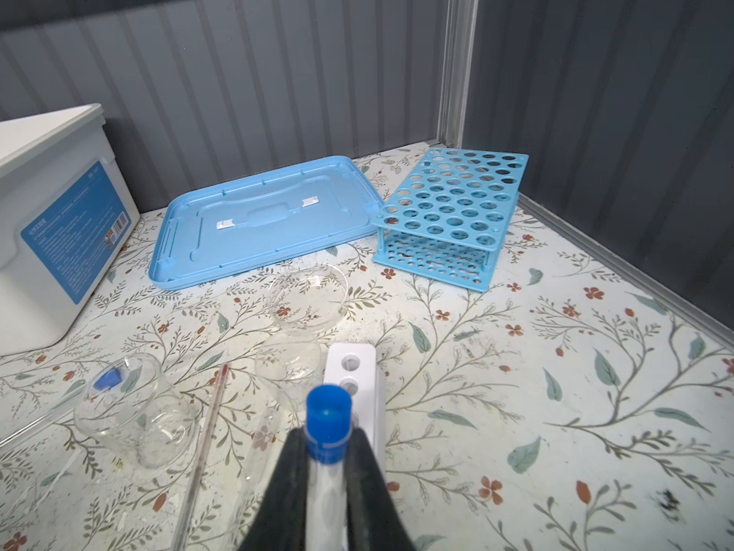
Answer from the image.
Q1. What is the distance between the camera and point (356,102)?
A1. 0.590 m

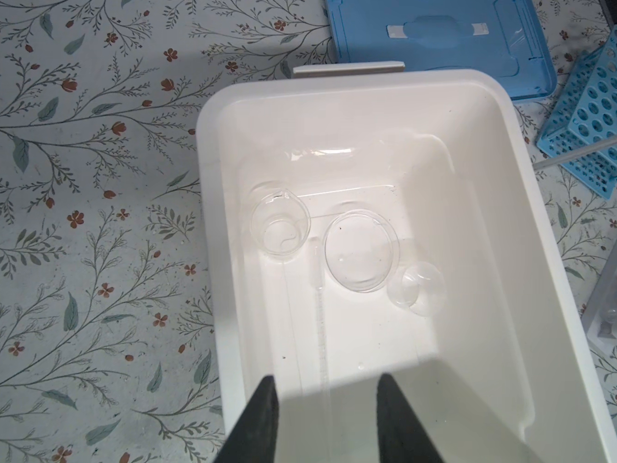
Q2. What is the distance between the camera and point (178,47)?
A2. 0.393 m

